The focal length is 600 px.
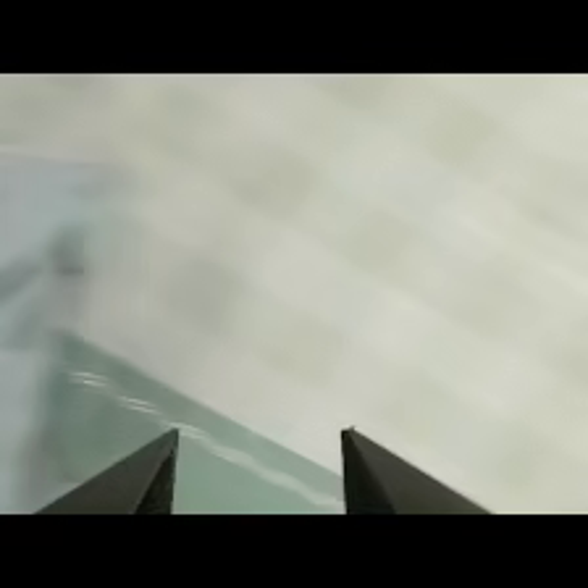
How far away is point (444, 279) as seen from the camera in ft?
1.209

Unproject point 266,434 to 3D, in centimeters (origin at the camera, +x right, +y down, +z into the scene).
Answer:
(0.7, 6.5, 37.0)

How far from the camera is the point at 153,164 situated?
36.4cm

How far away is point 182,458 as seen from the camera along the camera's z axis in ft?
1.209

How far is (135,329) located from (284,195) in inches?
4.81

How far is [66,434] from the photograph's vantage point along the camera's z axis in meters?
0.365

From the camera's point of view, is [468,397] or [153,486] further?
[468,397]

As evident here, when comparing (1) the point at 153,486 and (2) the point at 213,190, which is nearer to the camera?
(1) the point at 153,486

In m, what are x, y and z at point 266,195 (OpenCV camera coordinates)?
(0.007, -0.081, 0.366)

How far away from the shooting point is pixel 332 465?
0.371 m

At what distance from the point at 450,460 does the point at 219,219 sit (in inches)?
8.10

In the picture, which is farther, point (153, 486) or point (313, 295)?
point (313, 295)

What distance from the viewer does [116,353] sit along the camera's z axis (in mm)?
366

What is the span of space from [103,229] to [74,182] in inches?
1.31

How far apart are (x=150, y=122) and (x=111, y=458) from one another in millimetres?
205

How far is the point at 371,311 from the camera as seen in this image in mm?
369

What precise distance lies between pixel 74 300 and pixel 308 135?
0.569 feet

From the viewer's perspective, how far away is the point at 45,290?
0.363 m

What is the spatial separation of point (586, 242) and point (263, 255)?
197mm

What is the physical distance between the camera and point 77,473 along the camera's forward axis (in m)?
0.365

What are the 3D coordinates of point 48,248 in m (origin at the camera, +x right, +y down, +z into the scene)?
(-0.125, -0.048, 0.363)
